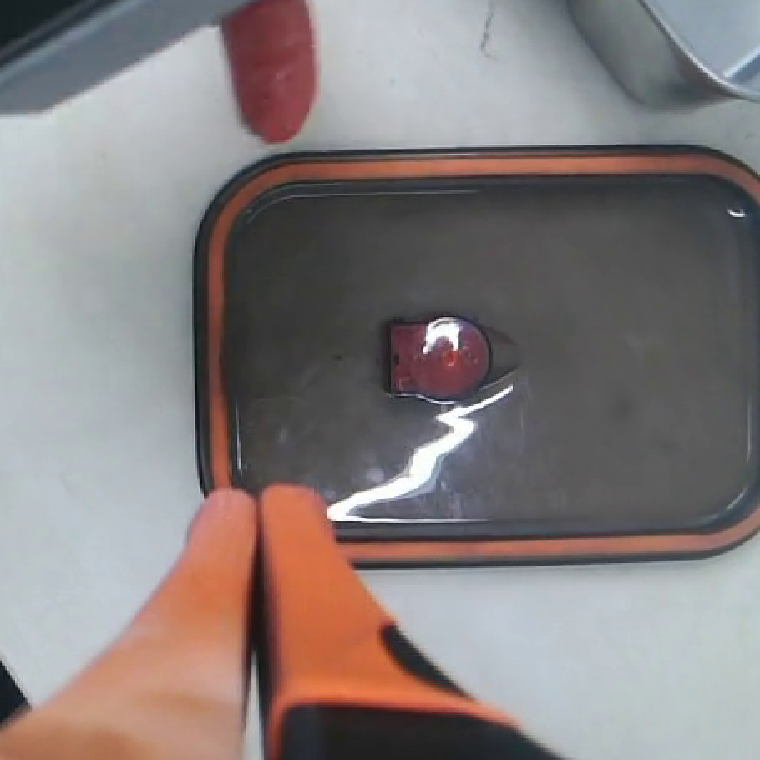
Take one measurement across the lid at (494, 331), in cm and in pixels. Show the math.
Real span ~ 15.2 cm
Opposite edges: (491, 152), (499, 561)
Apparent span = sqrt((499 - 491)**2 + (561 - 152)**2) = 409 px
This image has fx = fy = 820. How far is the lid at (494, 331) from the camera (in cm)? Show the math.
Distance = focal length * real span / apparent span = 820 * 15.2 / 409 = 30.5 cm
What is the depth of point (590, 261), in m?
0.316
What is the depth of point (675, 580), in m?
0.320
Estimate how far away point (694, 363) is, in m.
0.318
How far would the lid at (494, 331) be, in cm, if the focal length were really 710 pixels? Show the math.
Distance = focal length * real span / apparent span = 710 * 15.2 / 409 = 26.4 cm
